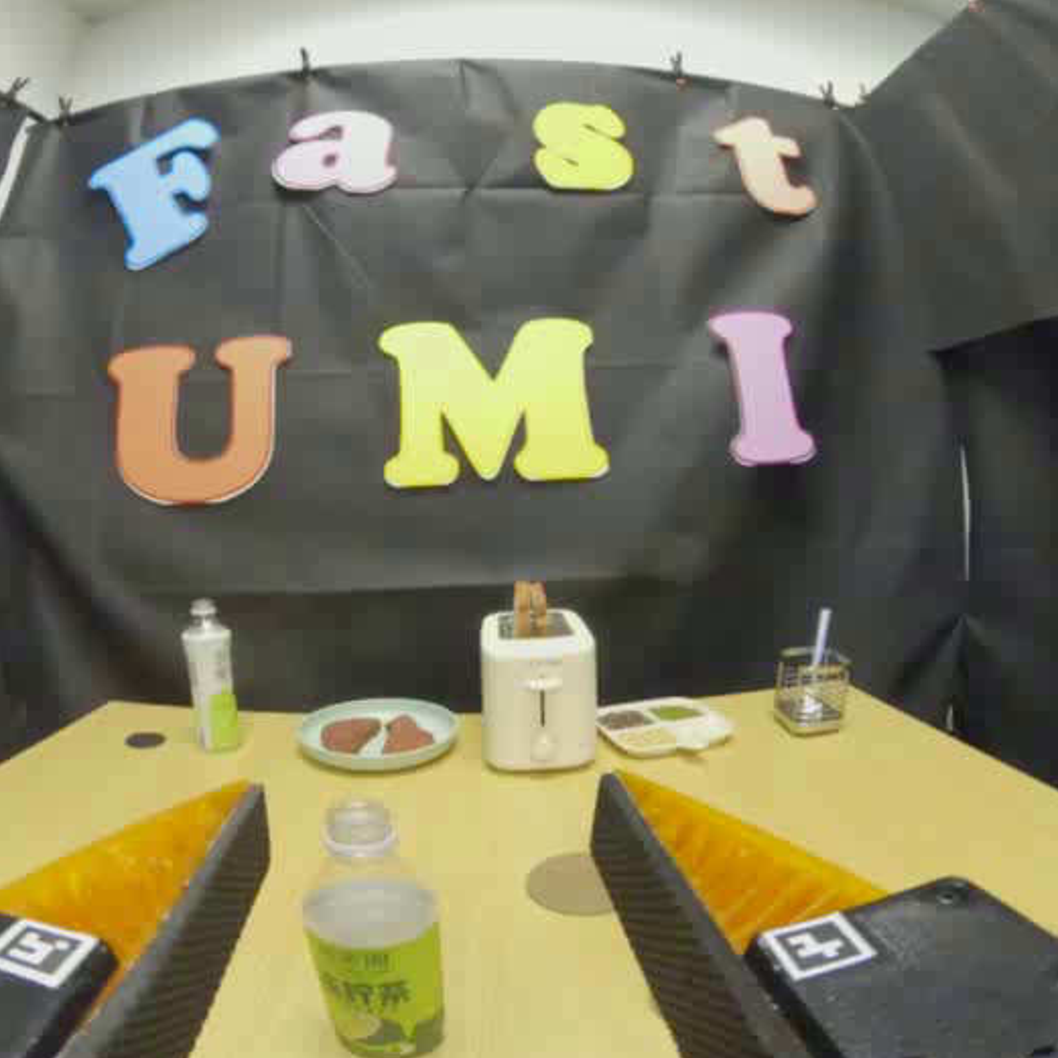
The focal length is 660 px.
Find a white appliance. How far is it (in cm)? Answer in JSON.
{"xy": [539, 671], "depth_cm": 64.5}
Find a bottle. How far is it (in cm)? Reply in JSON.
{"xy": [376, 929], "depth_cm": 20.5}
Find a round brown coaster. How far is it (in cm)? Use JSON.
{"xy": [565, 884], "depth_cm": 41.6}
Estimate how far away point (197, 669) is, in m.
0.723
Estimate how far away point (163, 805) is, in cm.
55.6
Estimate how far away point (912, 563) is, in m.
0.939
